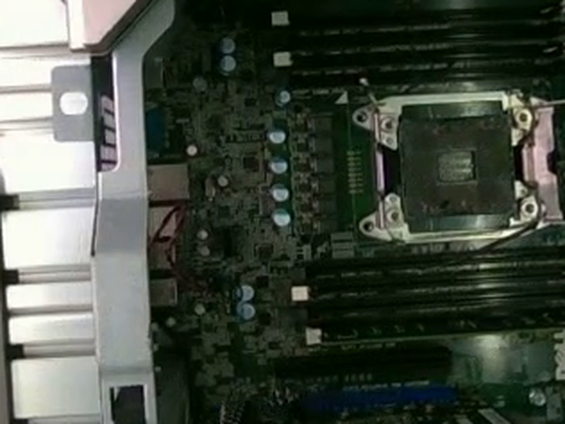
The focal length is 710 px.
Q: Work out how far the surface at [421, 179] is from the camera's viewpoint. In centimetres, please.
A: 37 centimetres
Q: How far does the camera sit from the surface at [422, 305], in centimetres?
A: 37 centimetres
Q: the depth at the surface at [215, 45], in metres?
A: 0.35 metres
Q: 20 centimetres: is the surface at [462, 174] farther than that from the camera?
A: Yes
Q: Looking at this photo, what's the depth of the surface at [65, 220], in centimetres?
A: 37 centimetres
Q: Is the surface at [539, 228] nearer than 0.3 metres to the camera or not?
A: No
